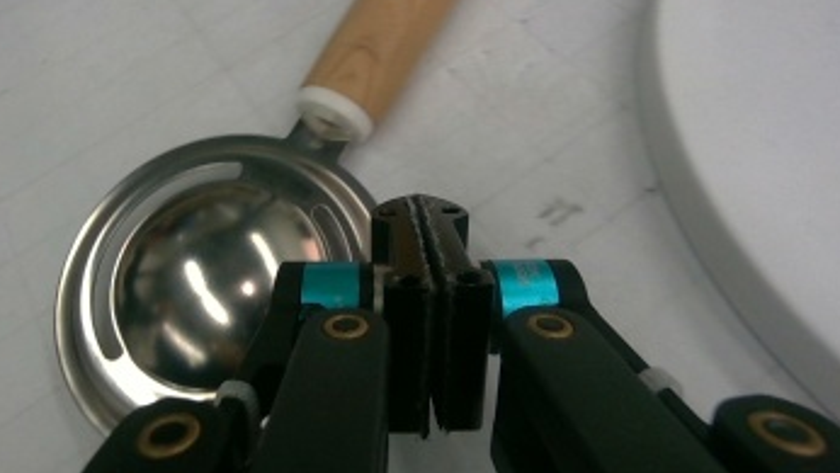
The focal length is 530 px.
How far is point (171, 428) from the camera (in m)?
0.055
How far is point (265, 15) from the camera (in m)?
0.159
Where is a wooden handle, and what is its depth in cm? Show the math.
Location: (367, 59)
Opposite edges: (354, 3), (425, 45)
Size in the image = √((425 - 354)² + (45 - 3)²) = 82 px
Real size ≈ 2.0 cm
Depth = focal length × real size / size in the image = 530 × 2.0 / 82 = 12.9 cm
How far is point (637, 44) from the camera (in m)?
0.133
